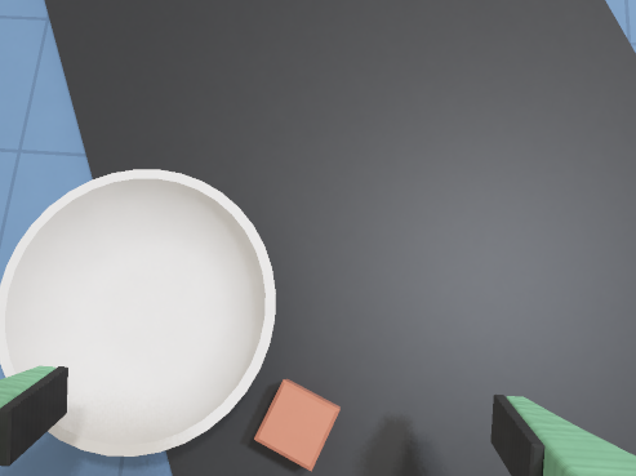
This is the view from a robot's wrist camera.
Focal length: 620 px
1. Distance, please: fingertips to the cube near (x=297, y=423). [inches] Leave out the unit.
1.7
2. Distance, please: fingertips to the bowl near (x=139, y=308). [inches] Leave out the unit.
3.2
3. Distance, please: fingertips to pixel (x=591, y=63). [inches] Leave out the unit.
6.7
